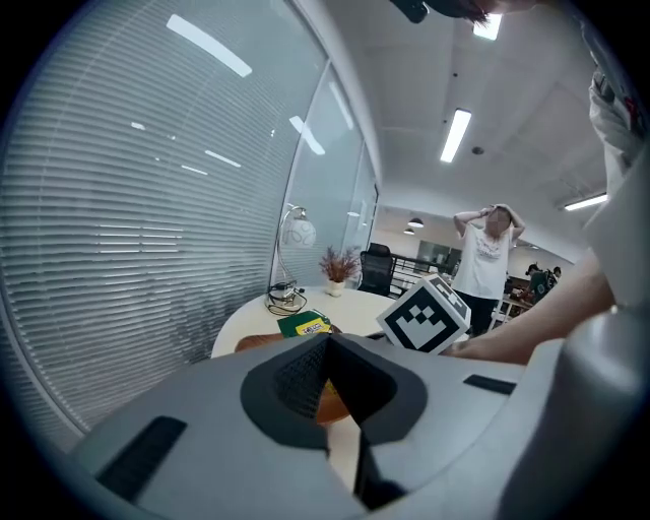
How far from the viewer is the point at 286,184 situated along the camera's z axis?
0.748 m

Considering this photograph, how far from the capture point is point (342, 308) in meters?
0.677

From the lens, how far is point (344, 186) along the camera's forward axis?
4.686ft

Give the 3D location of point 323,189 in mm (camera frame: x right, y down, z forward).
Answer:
(-23, -510, 1083)

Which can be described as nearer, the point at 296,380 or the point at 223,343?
the point at 296,380

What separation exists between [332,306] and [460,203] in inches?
149.88

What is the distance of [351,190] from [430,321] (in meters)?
1.753

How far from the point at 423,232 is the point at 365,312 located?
12.164 ft

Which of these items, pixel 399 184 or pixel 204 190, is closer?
pixel 204 190

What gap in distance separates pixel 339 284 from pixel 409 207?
10.773ft

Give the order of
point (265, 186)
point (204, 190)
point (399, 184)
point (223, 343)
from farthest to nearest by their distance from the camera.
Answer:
point (399, 184) → point (265, 186) → point (204, 190) → point (223, 343)

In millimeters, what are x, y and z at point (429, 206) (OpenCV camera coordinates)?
(2306, -1156, 2989)

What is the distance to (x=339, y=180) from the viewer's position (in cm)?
129.1

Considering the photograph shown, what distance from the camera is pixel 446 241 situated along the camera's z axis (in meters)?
3.218

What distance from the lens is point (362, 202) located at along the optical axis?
2.146 metres

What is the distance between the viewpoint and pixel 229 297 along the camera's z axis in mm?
601

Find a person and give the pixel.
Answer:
(485, 266)

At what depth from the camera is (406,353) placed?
0.066 m
